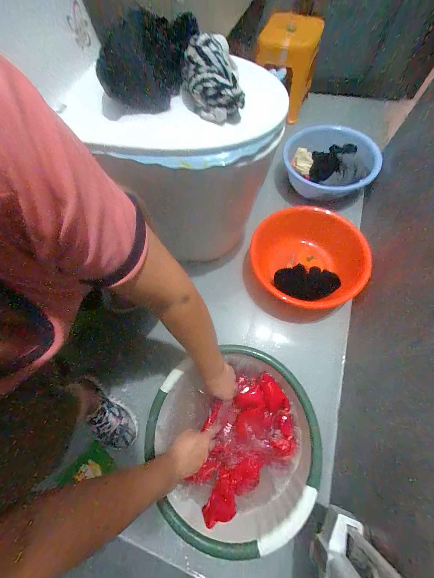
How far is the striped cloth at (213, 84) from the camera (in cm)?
38.1
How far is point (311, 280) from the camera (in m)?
0.622
